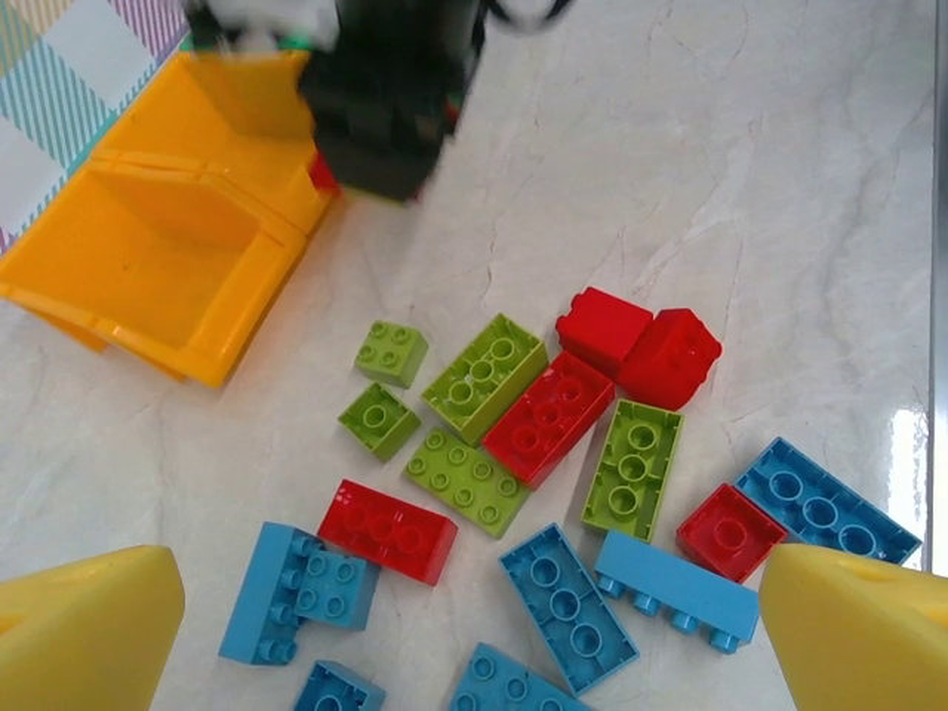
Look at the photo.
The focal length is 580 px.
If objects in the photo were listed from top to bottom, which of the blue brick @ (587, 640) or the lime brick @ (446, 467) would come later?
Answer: the blue brick
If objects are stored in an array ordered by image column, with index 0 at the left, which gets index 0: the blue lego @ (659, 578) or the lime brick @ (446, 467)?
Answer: the lime brick
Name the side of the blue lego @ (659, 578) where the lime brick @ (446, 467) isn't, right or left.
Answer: right
